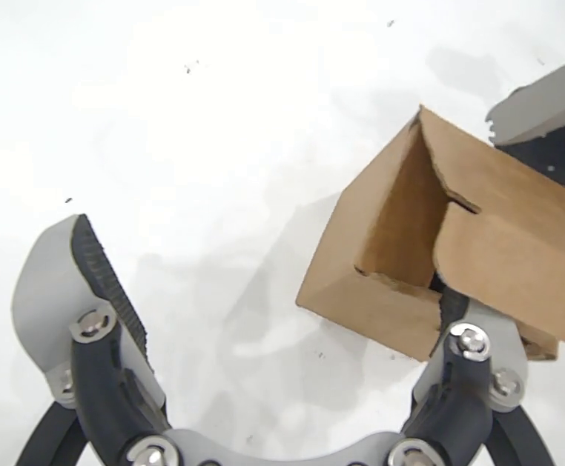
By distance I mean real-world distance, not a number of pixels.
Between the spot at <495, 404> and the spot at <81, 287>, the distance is 9.6 cm.
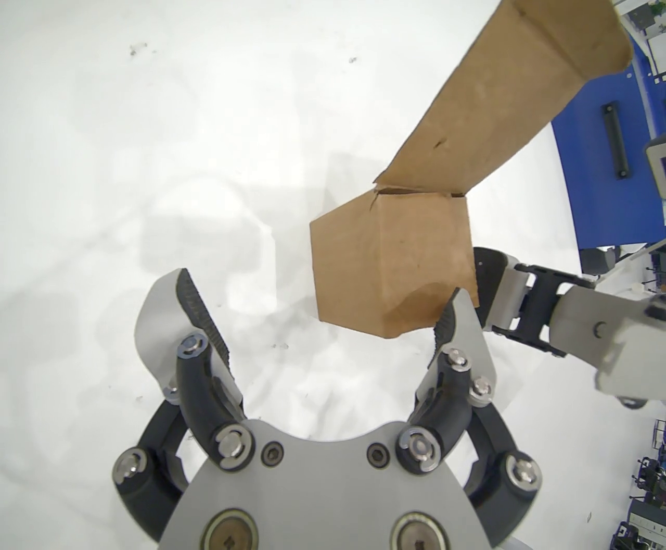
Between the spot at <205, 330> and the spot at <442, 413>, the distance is 8.0 cm.
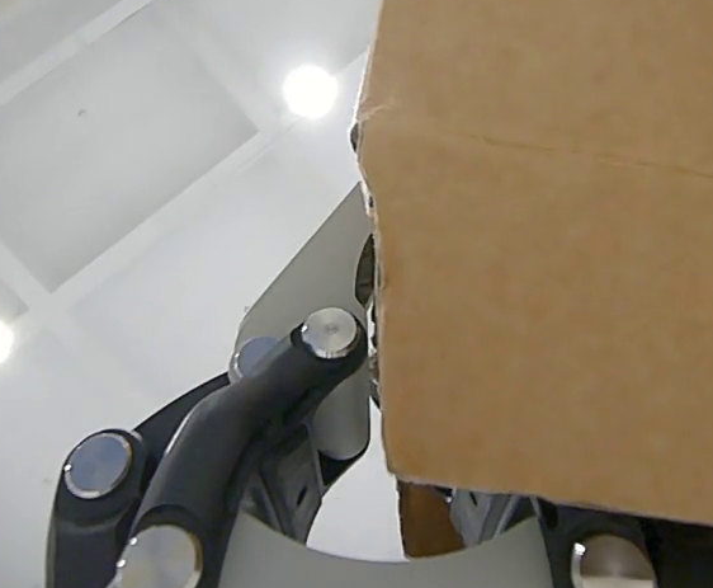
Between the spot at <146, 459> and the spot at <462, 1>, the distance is 7.5 cm.
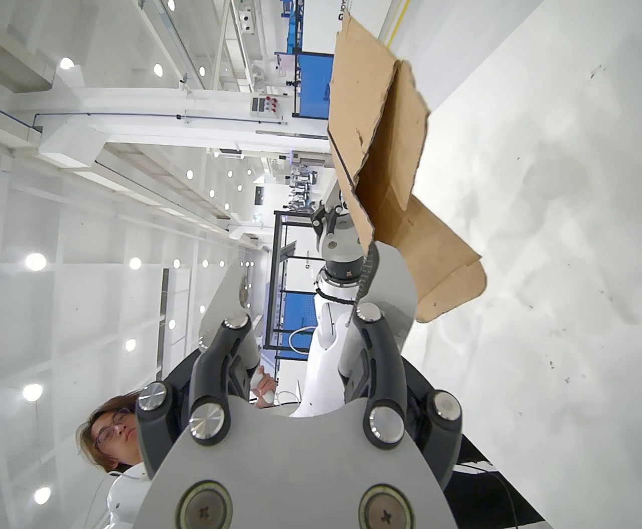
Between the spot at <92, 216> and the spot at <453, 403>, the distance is 423.9 cm.
